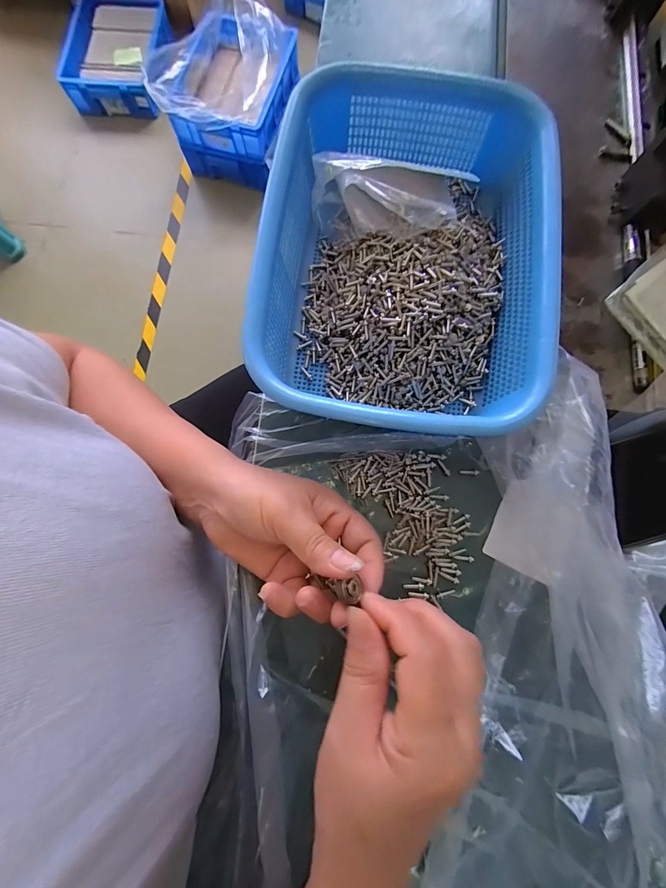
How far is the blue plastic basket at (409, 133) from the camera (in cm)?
28.4
